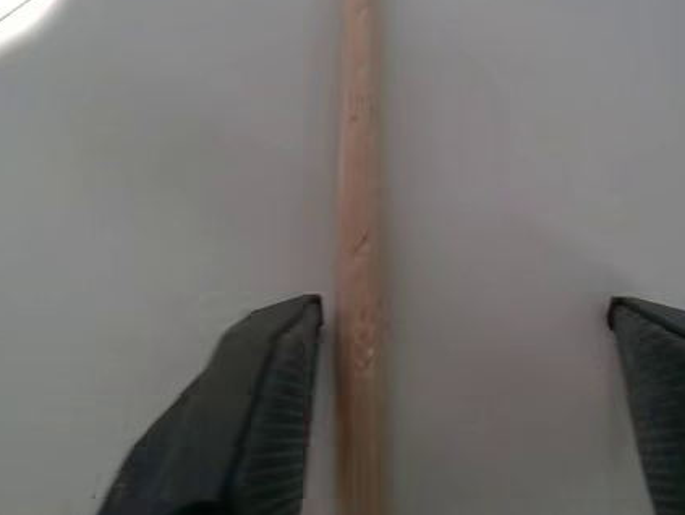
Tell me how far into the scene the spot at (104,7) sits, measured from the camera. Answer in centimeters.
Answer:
Somewhere near 13.4 centimeters.
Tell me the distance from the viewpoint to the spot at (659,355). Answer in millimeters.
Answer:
It's roughly 83 millimeters from the lens.
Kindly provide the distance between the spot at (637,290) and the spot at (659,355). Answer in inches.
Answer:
Somewhere around 0.6 inches.
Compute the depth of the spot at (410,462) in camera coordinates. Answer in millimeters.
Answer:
About 92 millimeters from the camera.
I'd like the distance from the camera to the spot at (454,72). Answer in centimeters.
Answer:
I'd estimate 11.1 centimeters.
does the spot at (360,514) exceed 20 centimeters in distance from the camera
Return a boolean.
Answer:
False
